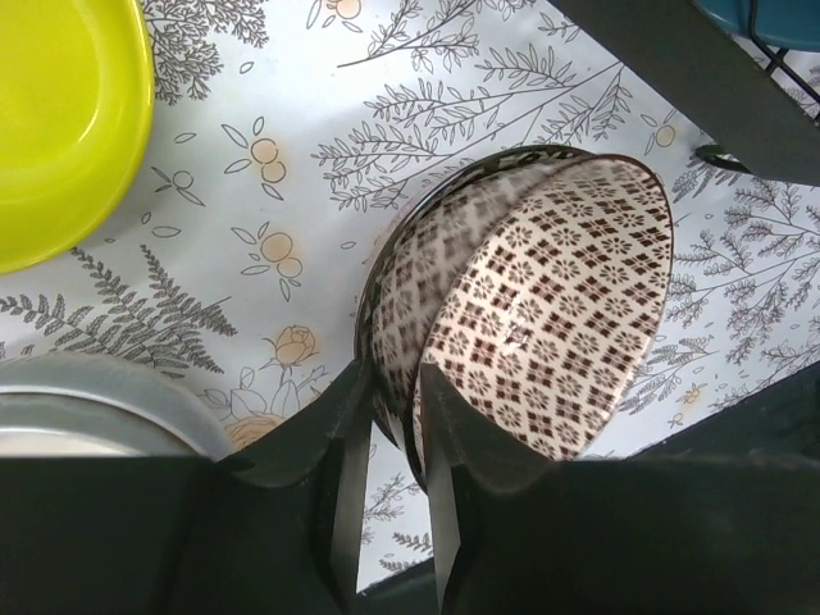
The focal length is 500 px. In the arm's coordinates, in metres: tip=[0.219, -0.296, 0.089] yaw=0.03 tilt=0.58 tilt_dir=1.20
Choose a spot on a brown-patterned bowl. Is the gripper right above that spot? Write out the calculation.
Brown-patterned bowl: at (550, 320)
Going straight down, the gripper lands at: (395, 372)
Gap right in the image: about 0.067 m
Gap up in the image: about 0.000 m
Image right, in the arm's axes = (cos(yaw), sin(yaw)) = (cos(0.03), sin(0.03)) = (1.000, 0.030)
Image up, in the arm's axes = (-sin(yaw), cos(yaw)) = (-0.030, 1.000)
Move = gap right * image right + gap up * image up = 0.067 * (1.000, 0.030) + 0.000 * (-0.030, 1.000) = (0.067, 0.002) m
New position = tip + move = (0.219, -0.296) + (0.067, 0.002) = (0.286, -0.294) m
Length of the move = sqrt(0.067^2 + 0.002^2) = 0.067 m
Lined up (within 0.02 m)? 0.067 >= 0.02, so no
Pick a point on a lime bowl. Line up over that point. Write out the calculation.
Lime bowl: at (50, 115)
Going straight down, the gripper lands at: (395, 372)
Gap right in the image: about -0.099 m
Gap up in the image: about 0.072 m
Image right, in the arm's axes = (cos(yaw), sin(yaw)) = (cos(0.03), sin(0.03)) = (1.000, 0.030)
Image up, in the arm's axes = (-sin(yaw), cos(yaw)) = (-0.030, 1.000)
Move = gap right * image right + gap up * image up = -0.099 * (1.000, 0.030) + 0.072 * (-0.030, 1.000) = (-0.101, 0.069) m
New position = tip + move = (0.219, -0.296) + (-0.101, 0.069) = (0.118, -0.227) m
Length of the move = sqrt((-0.101)^2 + 0.069^2) = 0.122 m
Lined up to begin with (within 0.02 m)? 0.122 >= 0.02, so no
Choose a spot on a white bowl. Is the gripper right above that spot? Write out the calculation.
White bowl: at (89, 409)
Going straight down, the gripper lands at: (395, 372)
Gap right in the image: about -0.085 m
Gap up in the image: about -0.003 m
Image right, in the arm's axes = (cos(yaw), sin(yaw)) = (cos(0.03), sin(0.03)) = (1.000, 0.030)
Image up, in the arm's axes = (-sin(yaw), cos(yaw)) = (-0.030, 1.000)
Move = gap right * image right + gap up * image up = -0.085 * (1.000, 0.030) + (-0.003) * (-0.030, 1.000) = (-0.085, -0.006) m
New position = tip + move = (0.219, -0.296) + (-0.085, -0.006) = (0.134, -0.302) m
Length of the move = sqrt((-0.085)^2 + (-0.006)^2) = 0.085 m
Lined up (within 0.02 m)? 0.085 >= 0.02, so no
